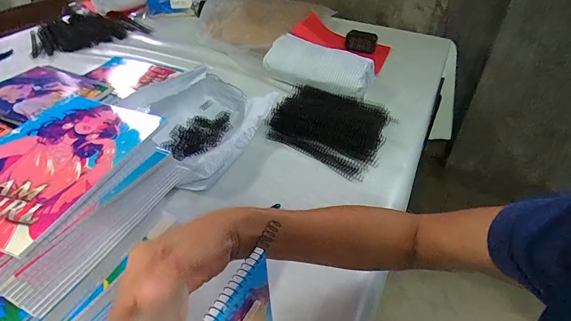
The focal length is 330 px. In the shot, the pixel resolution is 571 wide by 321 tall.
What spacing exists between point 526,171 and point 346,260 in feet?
4.58

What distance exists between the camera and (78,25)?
1.13m

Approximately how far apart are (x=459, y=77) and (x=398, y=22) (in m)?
0.31

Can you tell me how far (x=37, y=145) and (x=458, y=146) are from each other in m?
1.43

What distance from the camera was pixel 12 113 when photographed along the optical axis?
0.55 meters

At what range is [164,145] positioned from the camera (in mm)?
635

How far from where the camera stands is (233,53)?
3.126 feet

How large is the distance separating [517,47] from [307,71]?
827 millimetres

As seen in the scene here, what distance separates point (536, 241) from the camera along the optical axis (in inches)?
10.56

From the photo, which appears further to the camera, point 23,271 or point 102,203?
point 102,203

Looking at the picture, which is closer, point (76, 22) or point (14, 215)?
point (14, 215)

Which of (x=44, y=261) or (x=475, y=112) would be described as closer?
(x=44, y=261)

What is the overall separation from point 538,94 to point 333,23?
0.78 meters

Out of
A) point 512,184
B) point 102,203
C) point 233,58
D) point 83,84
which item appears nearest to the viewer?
point 102,203

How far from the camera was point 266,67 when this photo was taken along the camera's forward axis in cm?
83.2

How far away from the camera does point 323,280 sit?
45.3 cm

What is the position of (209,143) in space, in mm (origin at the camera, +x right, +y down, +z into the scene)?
(-150, -33, 658)

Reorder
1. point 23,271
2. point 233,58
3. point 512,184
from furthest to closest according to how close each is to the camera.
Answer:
1. point 512,184
2. point 233,58
3. point 23,271

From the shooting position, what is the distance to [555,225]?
25.8 centimetres

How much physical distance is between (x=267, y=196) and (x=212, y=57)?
552 mm

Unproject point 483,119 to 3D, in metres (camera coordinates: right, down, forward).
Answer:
(0.761, -0.157, 1.280)

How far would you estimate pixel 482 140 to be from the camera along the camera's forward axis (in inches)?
52.92

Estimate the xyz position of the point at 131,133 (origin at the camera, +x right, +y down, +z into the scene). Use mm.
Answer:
(-173, -30, 375)
